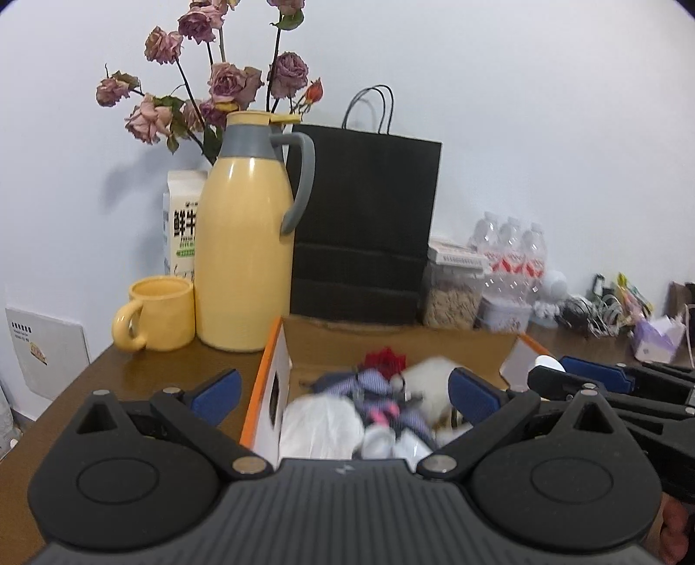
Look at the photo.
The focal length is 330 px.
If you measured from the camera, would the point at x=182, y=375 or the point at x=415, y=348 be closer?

The point at x=182, y=375.

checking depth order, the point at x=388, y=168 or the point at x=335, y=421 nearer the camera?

The point at x=335, y=421.

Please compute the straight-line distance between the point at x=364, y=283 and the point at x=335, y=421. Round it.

Roughly 34 cm.

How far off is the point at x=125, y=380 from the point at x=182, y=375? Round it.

Roughly 7 cm.

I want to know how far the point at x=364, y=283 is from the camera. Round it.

Roughly 55 cm.

